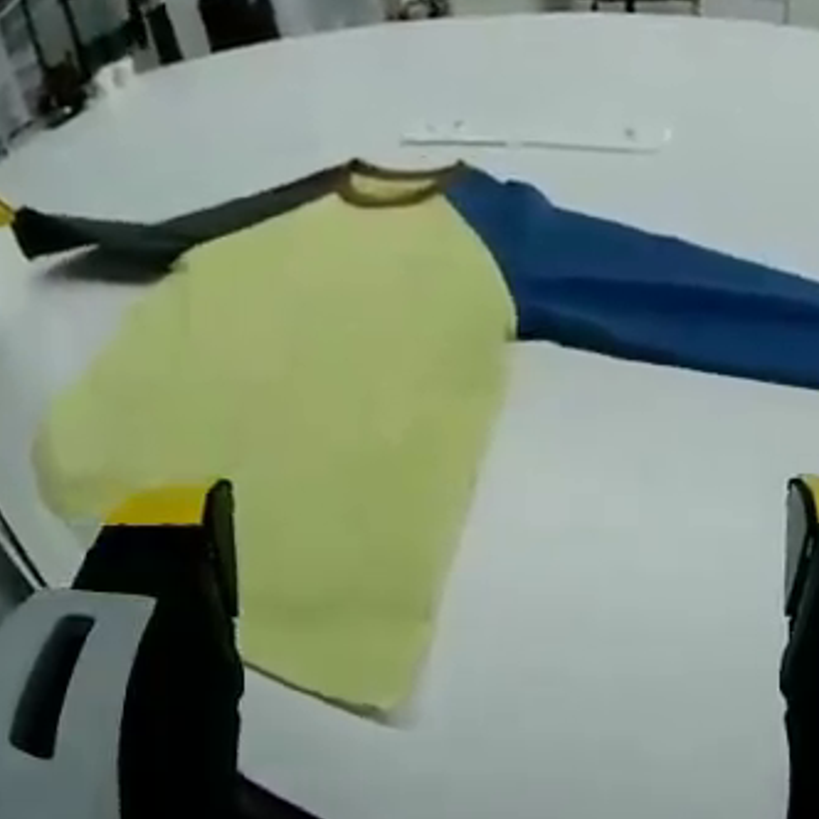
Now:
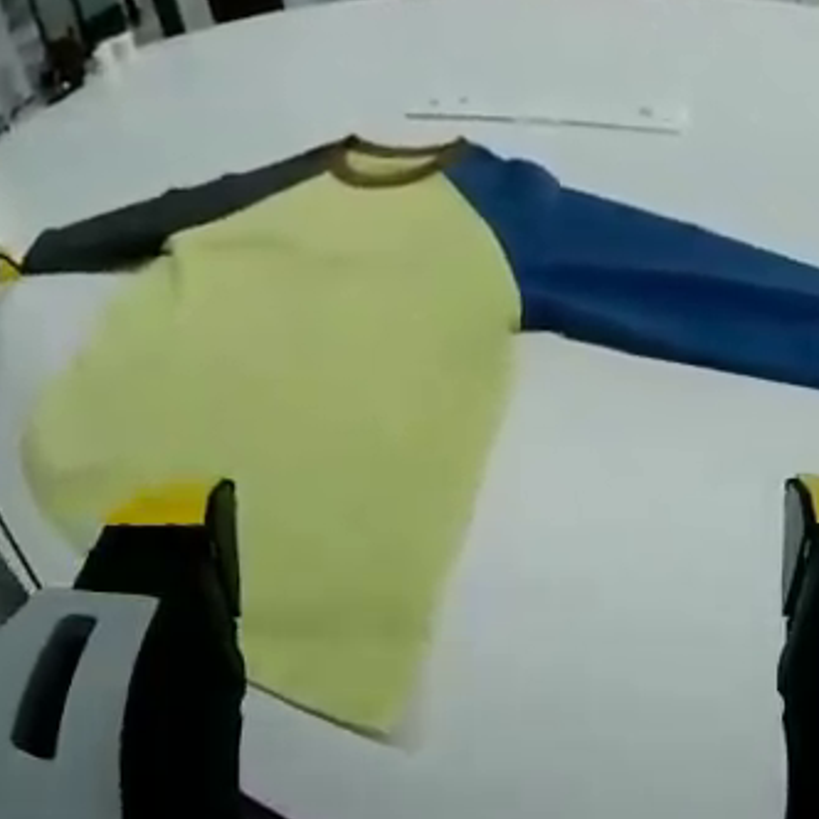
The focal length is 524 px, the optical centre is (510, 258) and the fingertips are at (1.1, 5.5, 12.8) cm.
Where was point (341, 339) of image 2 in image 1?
[345, 349]
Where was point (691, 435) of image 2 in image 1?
[679, 433]
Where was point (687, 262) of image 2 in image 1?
[672, 273]
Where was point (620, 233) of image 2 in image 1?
[609, 247]
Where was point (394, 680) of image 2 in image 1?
[394, 666]
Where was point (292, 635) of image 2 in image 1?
[291, 624]
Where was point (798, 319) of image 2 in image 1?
[777, 322]
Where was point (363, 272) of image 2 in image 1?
[367, 287]
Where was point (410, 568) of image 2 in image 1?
[409, 563]
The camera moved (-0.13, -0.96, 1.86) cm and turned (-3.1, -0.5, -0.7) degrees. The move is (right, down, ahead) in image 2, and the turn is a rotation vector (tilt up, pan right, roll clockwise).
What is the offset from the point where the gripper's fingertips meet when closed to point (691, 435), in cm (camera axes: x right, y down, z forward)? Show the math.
In image 1: (679, 433)
Lens distortion: noticeable, but triangulation still works here
With the camera's turn undone = (679, 433) rotated by (3.1, 0.5, 0.7) degrees = (679, 404)
Shift in y = 404 - 435 = -31 px
Pixels from centre = 404 - 258 = 146 px
Depth = (focal length * move down - pixels from centre * move ahead) / shift = (524 * (-0.96) - 146 * 1.86) / (-31) = (-503.04 - 271.56) / (-31) = -774.6 / (-31) = 25.0 cm
Right of the camera ≈ 9.5 cm
Down from the camera ≈ 9.2 cm
Offset = (right, down, depth) - fingertips = (9.5, 9.2, 25.0) - (1.1, 5.5, 12.8) = (8.4, 3.7, 12.2) cm
Between the fingers? no
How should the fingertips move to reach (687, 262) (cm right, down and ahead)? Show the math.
In image 1: (672, 273)
Lens distortion: small
With the camera's turn undone = (672, 273) rotated by (3.1, 0.5, 0.7) degrees = (677, 247)
Shift in y = 247 - 262 = -15 px
Pixels from centre = 247 - 258 = -11 px
Depth = (focal length * move down - pixels from centre * move ahead) / shift = (524 * (-0.96) - (-11) * 1.86) / (-15) = (-503.04 - (-20.46)) / (-15) = -482.58 / (-15) = 32.2 cm
Right of the camera ≈ 11.3 cm
Down from the camera ≈ 0.3 cm
Offset = (right, down, depth) - fingertips = (11.3, 0.3, 32.2) - (1.1, 5.5, 12.8) = (10.2, -5.2, 19.4) cm
Between the fingers? no
